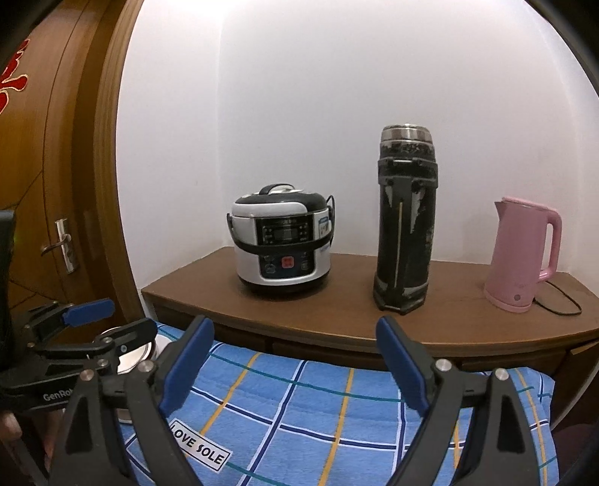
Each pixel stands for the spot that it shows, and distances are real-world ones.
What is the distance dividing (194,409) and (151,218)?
1.582ft

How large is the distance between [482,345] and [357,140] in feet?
1.982

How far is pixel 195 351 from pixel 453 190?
2.382 feet

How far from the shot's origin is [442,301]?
0.404 meters

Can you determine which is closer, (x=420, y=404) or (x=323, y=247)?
(x=420, y=404)

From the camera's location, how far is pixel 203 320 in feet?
0.329

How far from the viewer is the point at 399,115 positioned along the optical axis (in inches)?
21.93

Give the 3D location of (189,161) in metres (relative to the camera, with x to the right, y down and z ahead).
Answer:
(-0.345, -0.263, 0.635)

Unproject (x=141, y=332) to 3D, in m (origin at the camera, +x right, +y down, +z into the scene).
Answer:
(-0.111, 0.062, 0.125)

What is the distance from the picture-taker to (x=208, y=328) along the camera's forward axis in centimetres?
10.1

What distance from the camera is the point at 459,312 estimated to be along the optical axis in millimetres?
359

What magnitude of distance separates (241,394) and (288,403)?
7.0 cm

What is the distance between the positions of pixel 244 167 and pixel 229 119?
199mm

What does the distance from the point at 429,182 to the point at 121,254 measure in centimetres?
65.7

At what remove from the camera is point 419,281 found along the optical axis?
0.379m

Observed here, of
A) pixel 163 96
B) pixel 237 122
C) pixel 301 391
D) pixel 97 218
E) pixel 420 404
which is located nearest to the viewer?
pixel 420 404

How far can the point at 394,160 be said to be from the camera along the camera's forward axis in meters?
0.329

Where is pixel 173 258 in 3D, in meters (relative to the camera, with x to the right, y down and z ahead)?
(-0.373, 0.043, 0.608)

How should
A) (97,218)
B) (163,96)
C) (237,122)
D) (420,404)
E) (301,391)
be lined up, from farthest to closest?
(237,122)
(163,96)
(97,218)
(301,391)
(420,404)

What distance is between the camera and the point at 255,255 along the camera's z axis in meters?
0.428

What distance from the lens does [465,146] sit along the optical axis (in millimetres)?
511

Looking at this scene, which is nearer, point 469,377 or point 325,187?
point 469,377

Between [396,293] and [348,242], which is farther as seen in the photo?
[348,242]
